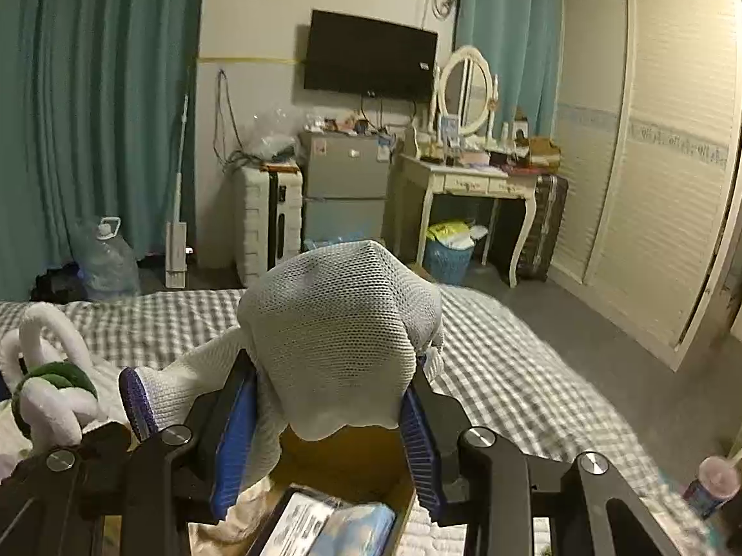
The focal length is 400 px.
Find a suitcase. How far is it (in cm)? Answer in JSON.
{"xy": [269, 201], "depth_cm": 171.7}
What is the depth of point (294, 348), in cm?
10.3
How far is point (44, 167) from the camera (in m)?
1.660
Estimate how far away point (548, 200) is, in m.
2.077
